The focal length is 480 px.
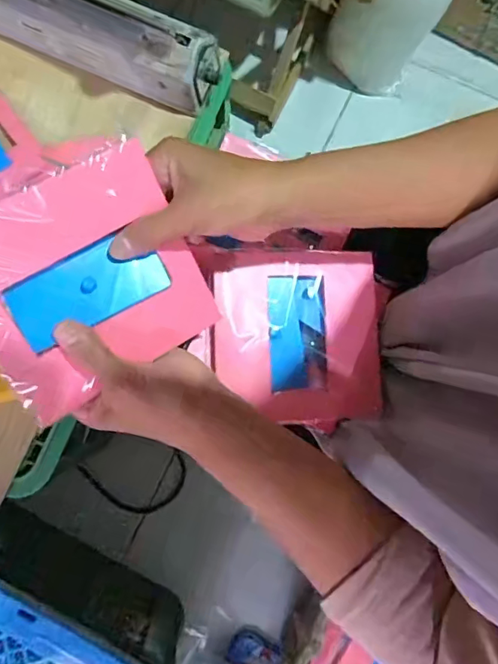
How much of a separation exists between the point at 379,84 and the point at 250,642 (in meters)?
1.010

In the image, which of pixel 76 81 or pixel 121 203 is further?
pixel 76 81

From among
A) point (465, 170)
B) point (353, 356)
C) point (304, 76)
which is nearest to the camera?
point (465, 170)

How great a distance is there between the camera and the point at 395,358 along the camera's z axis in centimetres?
39.3

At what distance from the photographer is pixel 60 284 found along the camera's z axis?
11.26 inches

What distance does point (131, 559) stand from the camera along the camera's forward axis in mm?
846

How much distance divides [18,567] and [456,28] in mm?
1191

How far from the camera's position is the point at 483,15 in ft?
2.772

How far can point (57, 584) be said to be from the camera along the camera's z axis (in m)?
0.714

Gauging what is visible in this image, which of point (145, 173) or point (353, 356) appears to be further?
point (353, 356)

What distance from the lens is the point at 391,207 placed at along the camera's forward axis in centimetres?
32.3

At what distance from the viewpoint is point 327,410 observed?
404mm

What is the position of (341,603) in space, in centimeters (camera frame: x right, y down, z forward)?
(5.6, 16.4, 31.8)

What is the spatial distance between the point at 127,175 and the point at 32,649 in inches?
19.22

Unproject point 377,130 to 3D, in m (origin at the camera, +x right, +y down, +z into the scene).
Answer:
(0.275, -0.437, 0.986)

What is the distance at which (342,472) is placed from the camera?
0.348 meters

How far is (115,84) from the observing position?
563 millimetres

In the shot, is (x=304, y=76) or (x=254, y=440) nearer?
(x=254, y=440)

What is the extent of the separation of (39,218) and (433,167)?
25.5cm

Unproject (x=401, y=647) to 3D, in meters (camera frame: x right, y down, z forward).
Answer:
(0.088, 0.181, 0.307)

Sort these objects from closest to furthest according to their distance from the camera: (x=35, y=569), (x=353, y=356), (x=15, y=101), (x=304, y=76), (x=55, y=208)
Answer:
(x=55, y=208)
(x=353, y=356)
(x=15, y=101)
(x=35, y=569)
(x=304, y=76)

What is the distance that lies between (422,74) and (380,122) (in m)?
0.124

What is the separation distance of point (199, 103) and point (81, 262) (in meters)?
0.352
